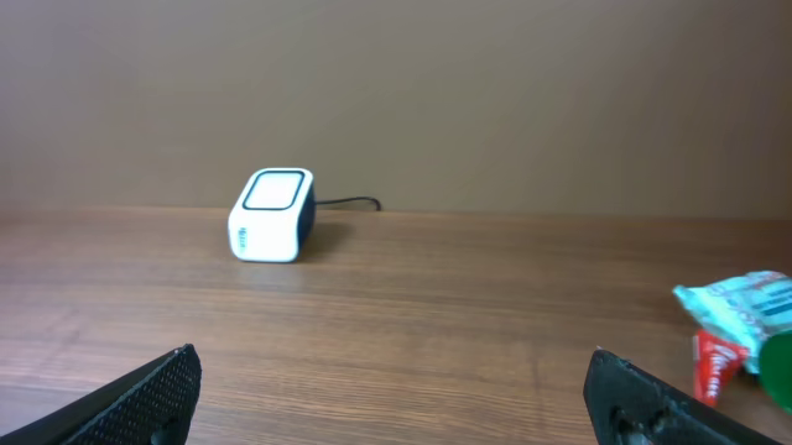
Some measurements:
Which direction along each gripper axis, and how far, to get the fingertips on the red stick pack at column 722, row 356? right: 25.8 cm; down: 15.5 cm; forward: 17.0 cm
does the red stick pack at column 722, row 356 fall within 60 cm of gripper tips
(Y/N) Y
